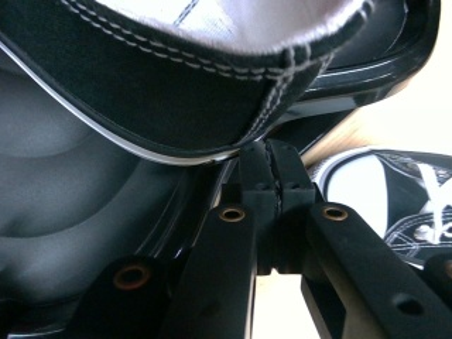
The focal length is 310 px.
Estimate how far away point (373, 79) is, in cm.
14.3
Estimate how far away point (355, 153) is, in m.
0.215
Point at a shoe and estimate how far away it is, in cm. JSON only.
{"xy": [444, 204], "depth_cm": 18.4}
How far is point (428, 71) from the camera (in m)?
0.281
